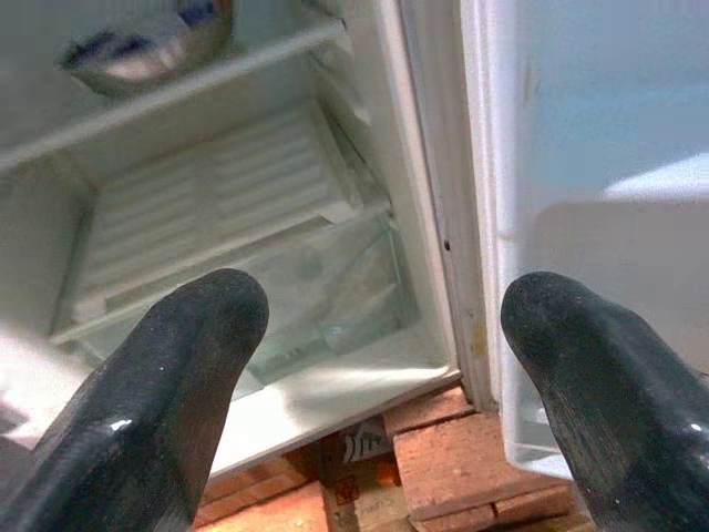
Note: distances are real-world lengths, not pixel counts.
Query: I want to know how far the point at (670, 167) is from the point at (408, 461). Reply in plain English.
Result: The estimated distance from the point at (408, 461) to the point at (670, 167) is 48.9 centimeters.
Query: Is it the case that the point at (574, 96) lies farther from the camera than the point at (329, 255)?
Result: No
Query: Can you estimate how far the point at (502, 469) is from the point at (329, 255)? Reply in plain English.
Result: The Euclidean distance from the point at (329, 255) to the point at (502, 469) measures 33.4 centimeters.
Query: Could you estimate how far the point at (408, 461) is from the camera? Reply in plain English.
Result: The point at (408, 461) appears at a camera distance of 58.3 centimeters.
